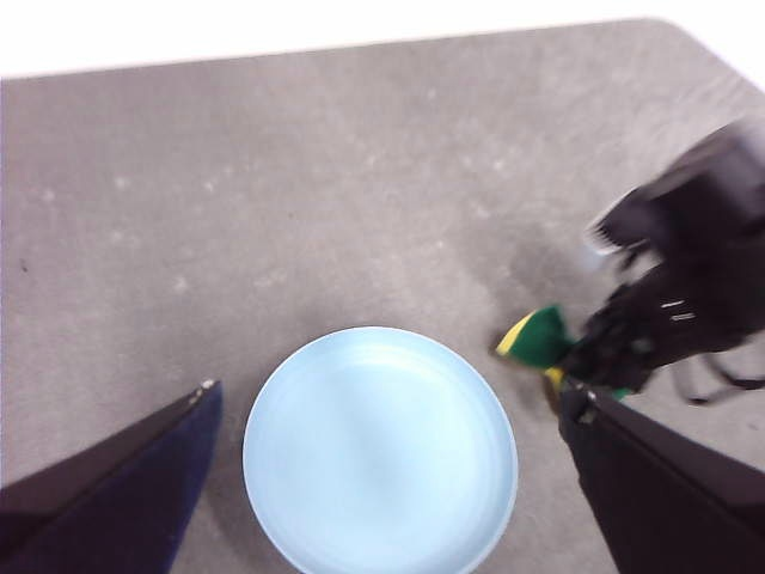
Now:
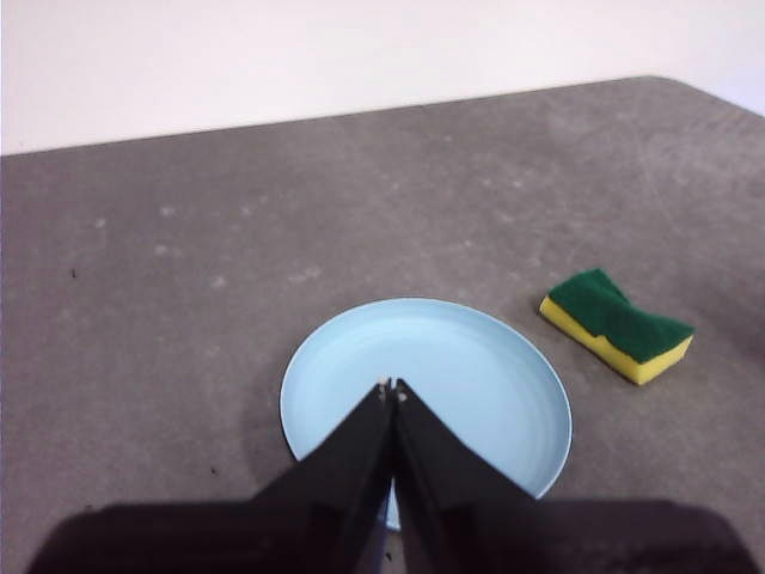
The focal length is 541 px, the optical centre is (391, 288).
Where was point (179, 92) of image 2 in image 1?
[132, 21]
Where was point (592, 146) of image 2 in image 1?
[581, 116]
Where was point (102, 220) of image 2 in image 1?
[50, 192]
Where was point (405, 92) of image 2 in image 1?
[390, 27]
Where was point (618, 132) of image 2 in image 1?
[610, 98]
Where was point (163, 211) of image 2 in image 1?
[118, 182]
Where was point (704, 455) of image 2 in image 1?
hidden
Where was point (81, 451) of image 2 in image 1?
hidden
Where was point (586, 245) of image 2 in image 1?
[556, 252]
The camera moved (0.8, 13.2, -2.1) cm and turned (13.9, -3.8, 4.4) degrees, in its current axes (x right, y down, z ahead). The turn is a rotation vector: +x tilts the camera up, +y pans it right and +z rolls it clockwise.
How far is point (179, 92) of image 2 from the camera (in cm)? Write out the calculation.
Same point in image 1: (132, 21)
Lens distortion: small
Without the rotation = (132, 21) rotated by (-13.9, 3.8, -4.4) degrees = (180, 191)
Disparity in y = 191 − 92 = 99 px
Pixels from centre = 191 − 288 = -97 px
Depth = (focal length × move down − pixels from centre × move ahead) ÷ disparity = (541 × 13.2 − (-97) × (-2.1)) ÷ 99 = (7141.2 − 203.7) ÷ 99 = 6937.5 ÷ 99 = 70.1 cm
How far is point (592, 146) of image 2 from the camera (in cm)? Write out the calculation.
Same point in image 1: (581, 116)
Lens distortion: small
Without the rotation = (581, 116) rotated by (-13.9, 3.8, -4.4) degrees = (603, 235)
Disparity in y = 235 − 146 = 89 px
Pixels from centre = 235 − 288 = -53 px
Depth = (focal length × move down − pixels from centre × move ahead) ÷ disparity = (541 × 13.2 − (-53) × (-2.1)) ÷ 89 = (7141.2 − 111.3) ÷ 89 = 7029.9 ÷ 89 = 79.0 cm
